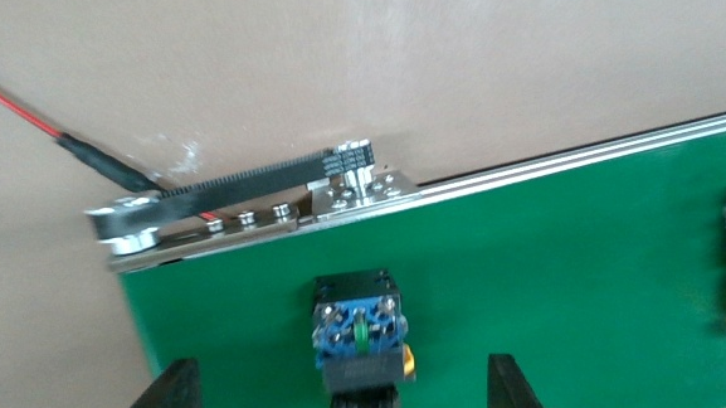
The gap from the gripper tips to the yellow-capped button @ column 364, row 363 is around 2.2 centimeters.
